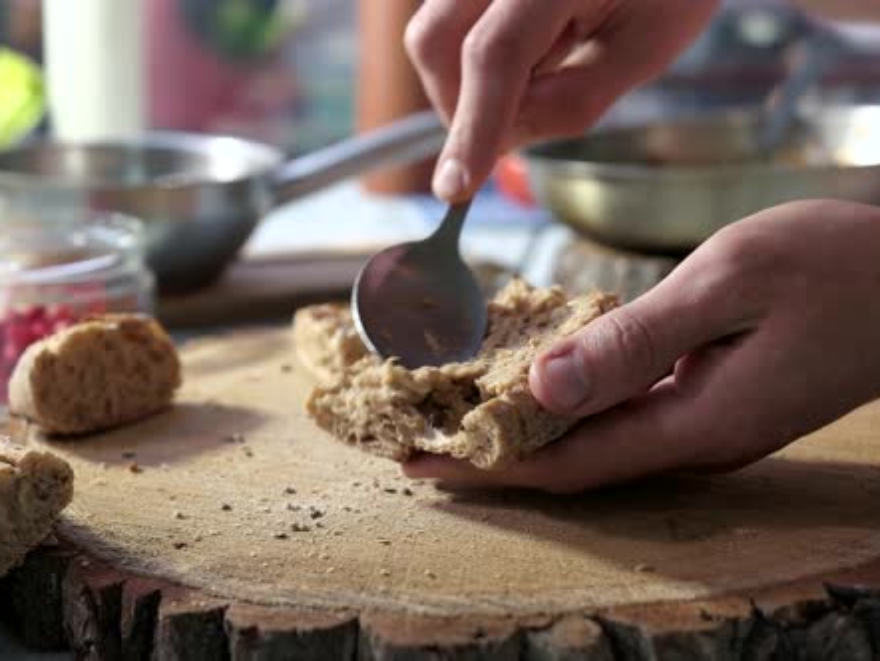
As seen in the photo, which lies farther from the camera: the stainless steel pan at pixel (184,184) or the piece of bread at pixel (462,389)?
The stainless steel pan.

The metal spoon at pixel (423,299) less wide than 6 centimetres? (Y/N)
Y.

